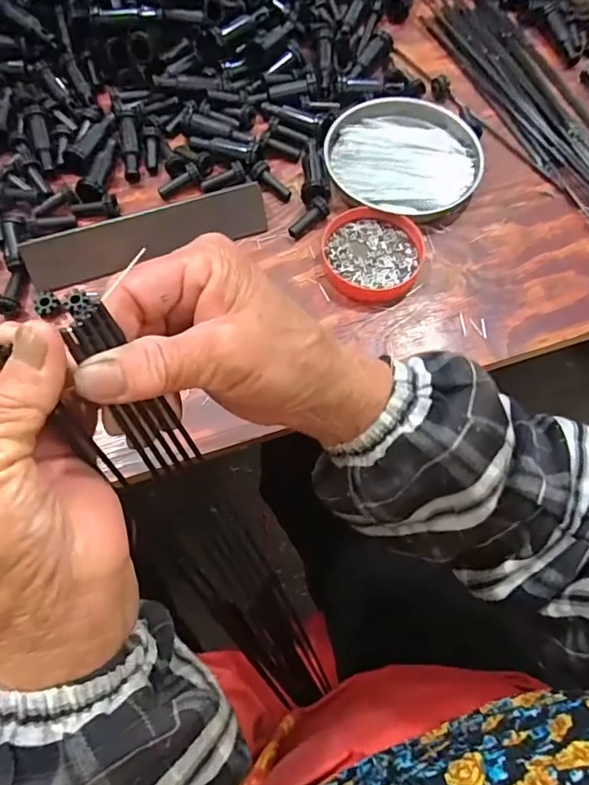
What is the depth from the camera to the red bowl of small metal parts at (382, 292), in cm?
42.5
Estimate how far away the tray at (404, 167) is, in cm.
46.4
